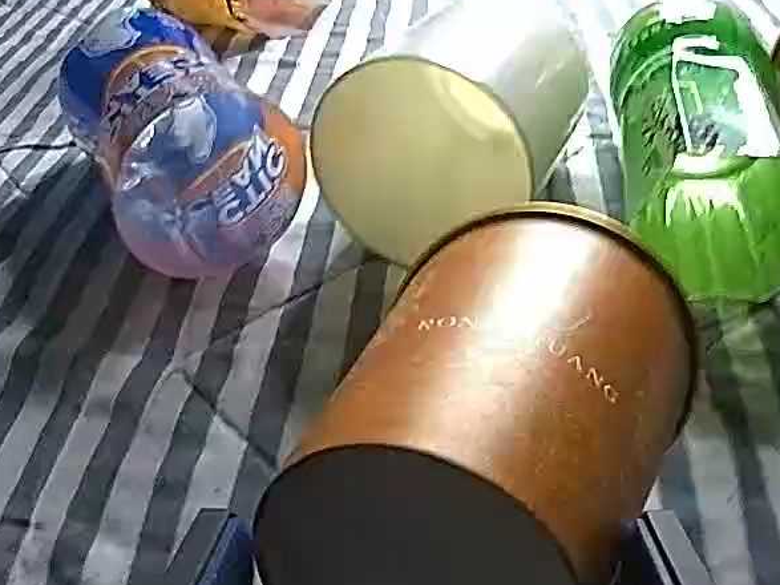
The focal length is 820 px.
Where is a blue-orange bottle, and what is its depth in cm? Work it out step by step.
Location: (193, 160)
Endpoints: (113, 213), (233, 79)
Apparent span = sqrt((233 - 113)^2 + (213 - 79)^2) = 180 px
Physical span ≈ 5.6 cm
Depth = focal length * physical span / apparent span = 820 * 5.6 / 180 = 25.5 cm
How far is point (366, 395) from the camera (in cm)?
12.1
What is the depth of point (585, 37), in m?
0.427
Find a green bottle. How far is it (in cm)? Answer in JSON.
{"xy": [710, 170], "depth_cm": 22.6}
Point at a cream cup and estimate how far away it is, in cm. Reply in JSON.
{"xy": [444, 140], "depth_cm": 23.9}
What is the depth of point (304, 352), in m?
0.242
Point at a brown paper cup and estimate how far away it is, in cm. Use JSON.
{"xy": [494, 442], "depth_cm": 11.0}
